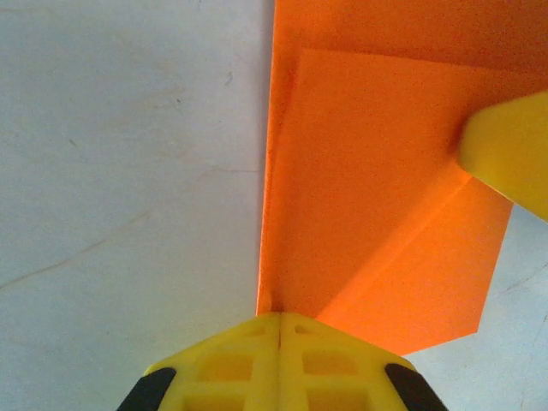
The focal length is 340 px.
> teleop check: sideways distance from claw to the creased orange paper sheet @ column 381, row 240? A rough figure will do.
3 cm right
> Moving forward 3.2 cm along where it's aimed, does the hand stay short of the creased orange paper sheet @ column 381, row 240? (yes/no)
no
